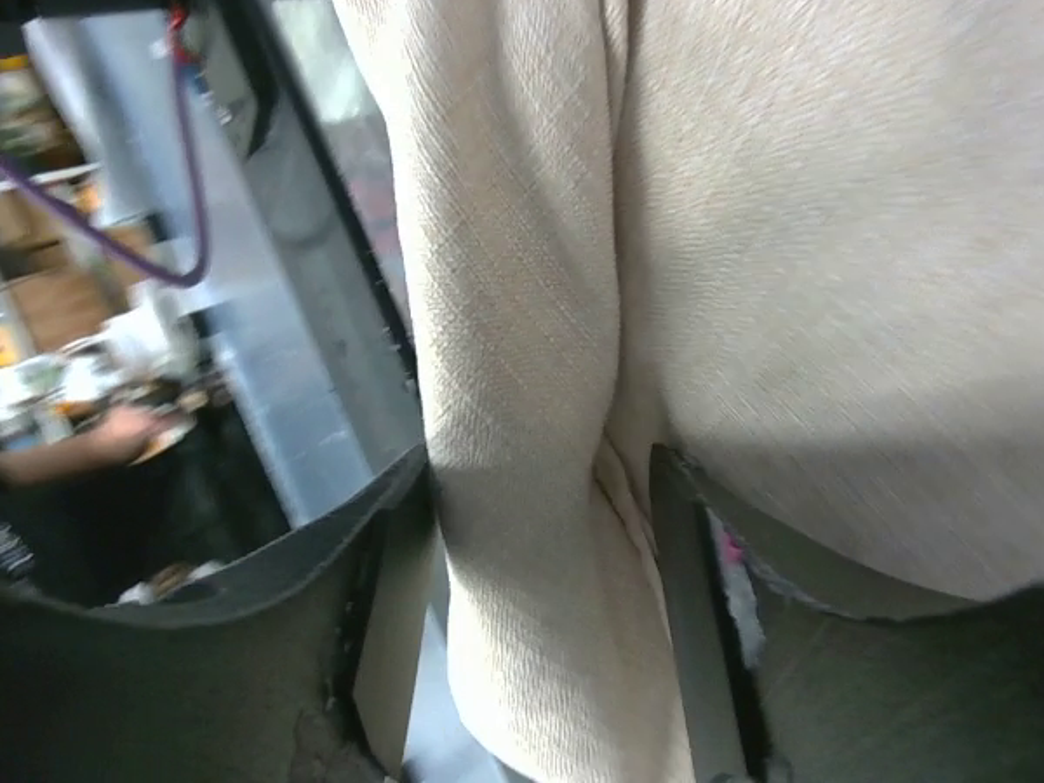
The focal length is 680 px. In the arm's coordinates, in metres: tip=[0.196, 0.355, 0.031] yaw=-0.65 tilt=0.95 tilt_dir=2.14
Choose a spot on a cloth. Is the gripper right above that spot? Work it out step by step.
Cloth: pixel (762, 209)
Going straight down, the gripper lands at: (616, 425)
Error right in the picture ≈ 0.028 m
Error up in the picture ≈ 0.060 m
Picture right, in the arm's axes = (cos(yaw), sin(yaw)) = (cos(-0.65), sin(-0.65)) = (0.796, -0.605)
Picture up, in the arm's axes = (-sin(yaw), cos(yaw)) = (0.605, 0.796)
Move = error right × picture right + error up × picture up = 0.028 × (0.796, -0.605) + 0.060 × (0.605, 0.796) = (0.059, 0.031) m
New position = tip + move = (0.196, 0.355) + (0.059, 0.031) = (0.255, 0.386) m
Distance to move = √(0.059² + 0.031²) = 0.067 m
Lined up (within 0.02 m)? 0.067 ≥ 0.02, so no
